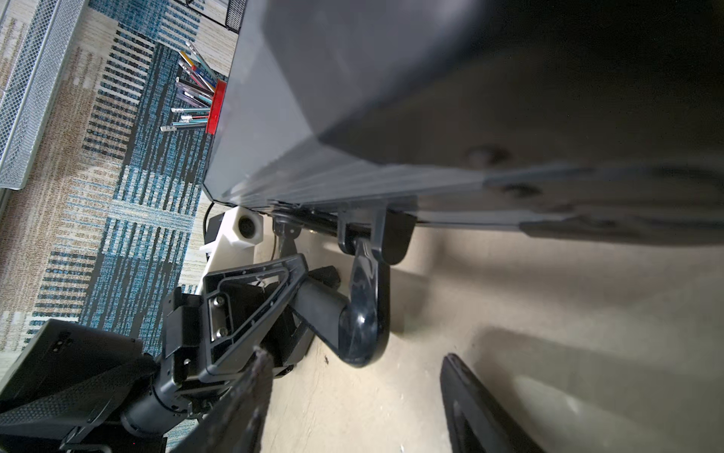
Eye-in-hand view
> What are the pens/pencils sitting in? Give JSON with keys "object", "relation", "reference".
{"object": "pencils or pens", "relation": "in", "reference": "red holder"}
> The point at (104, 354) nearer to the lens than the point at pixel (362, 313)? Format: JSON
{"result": false}
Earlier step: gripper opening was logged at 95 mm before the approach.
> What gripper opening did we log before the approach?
95 mm
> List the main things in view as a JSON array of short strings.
["large dark grey panel or box", "black robot arm or gripper parts", "curved black part", "white device with a round dark opening", "red holder", "pencils or pens", "metal mesh item", "patterned carpet"]
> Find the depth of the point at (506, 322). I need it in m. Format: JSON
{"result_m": 0.097}
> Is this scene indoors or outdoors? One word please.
Indoors
